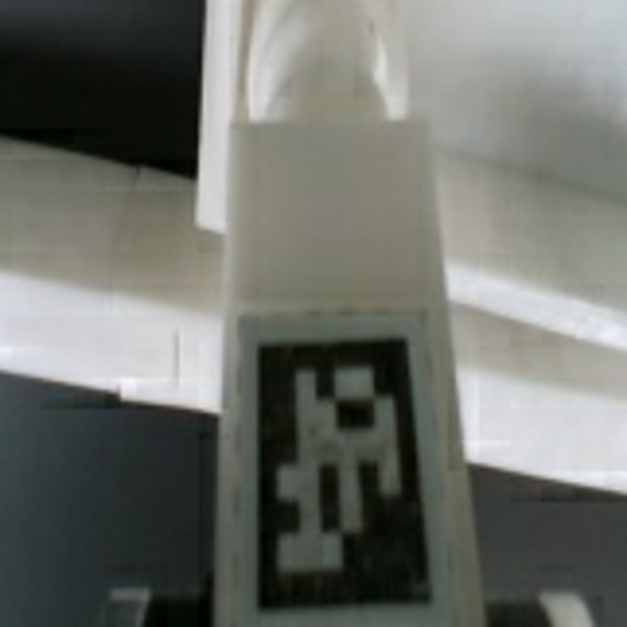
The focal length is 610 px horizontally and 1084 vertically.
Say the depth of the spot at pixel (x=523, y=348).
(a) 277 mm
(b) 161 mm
(b)
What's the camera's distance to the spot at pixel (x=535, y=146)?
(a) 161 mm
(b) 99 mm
(a)
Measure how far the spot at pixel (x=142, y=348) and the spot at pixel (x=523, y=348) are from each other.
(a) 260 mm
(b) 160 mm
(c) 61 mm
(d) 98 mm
(d)
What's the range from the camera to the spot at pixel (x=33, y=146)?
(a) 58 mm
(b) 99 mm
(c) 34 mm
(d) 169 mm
(d)
